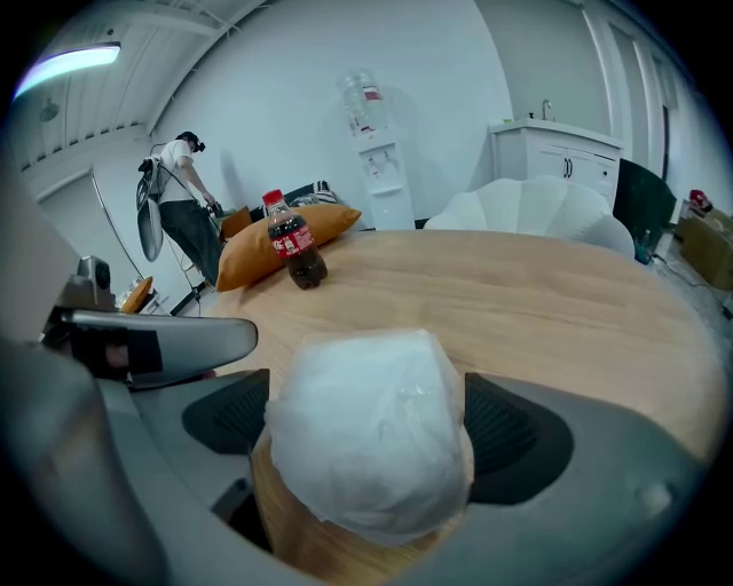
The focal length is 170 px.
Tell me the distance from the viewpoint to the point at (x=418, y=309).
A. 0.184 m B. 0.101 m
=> A. 0.184 m
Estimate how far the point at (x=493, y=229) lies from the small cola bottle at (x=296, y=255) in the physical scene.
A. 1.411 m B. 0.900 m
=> B. 0.900 m
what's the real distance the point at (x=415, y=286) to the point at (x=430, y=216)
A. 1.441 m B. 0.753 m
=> A. 1.441 m
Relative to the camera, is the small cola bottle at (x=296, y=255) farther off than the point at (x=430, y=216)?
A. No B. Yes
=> A. No
